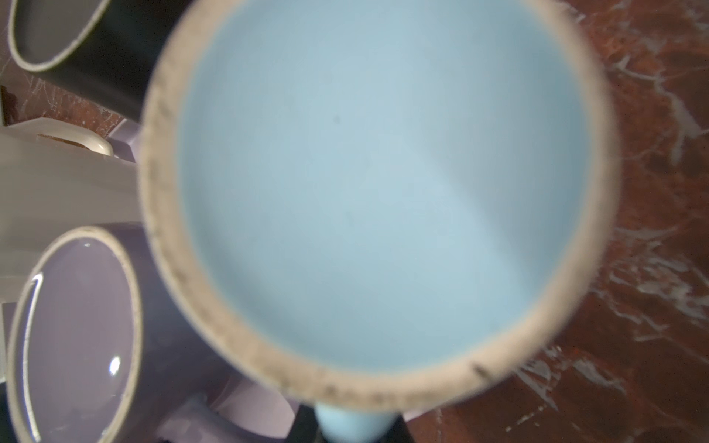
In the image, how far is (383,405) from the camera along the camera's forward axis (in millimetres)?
47

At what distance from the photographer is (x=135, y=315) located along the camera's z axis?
0.07 metres

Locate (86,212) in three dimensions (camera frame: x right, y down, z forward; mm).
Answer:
(-153, -6, 146)

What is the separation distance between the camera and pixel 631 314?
10.6cm

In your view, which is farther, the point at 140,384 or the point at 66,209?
the point at 66,209

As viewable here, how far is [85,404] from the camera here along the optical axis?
8.0cm

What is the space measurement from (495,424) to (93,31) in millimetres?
219

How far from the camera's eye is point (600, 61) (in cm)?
12.0

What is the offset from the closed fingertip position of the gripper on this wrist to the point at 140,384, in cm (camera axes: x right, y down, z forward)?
(-6.0, -0.7, -2.3)

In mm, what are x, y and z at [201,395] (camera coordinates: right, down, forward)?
(-51, 56, 87)

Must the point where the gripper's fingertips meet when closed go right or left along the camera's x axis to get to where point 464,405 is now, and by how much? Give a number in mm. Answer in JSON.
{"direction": "right", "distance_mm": 57}

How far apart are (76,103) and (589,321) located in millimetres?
464

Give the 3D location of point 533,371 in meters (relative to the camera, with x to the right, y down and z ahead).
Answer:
(0.086, 0.064, 0.114)

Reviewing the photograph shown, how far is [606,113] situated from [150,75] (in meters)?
0.21

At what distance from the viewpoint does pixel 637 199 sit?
110mm

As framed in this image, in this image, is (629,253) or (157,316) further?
(629,253)

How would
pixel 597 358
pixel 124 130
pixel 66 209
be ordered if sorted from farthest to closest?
pixel 124 130
pixel 66 209
pixel 597 358

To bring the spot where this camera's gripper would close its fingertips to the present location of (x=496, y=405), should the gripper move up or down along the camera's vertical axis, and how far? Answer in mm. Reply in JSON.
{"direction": "down", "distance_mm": 30}

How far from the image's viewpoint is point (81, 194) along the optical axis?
14.4 centimetres

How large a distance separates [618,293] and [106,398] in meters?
0.20

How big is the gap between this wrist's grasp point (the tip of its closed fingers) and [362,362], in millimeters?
55

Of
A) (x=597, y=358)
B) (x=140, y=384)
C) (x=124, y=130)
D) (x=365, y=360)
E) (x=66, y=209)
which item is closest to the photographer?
(x=365, y=360)

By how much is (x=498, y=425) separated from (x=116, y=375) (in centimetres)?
15.3

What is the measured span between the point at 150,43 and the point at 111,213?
0.362 ft

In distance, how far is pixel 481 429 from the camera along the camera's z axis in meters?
0.12

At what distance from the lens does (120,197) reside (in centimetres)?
16.2

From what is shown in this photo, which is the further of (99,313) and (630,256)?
(630,256)
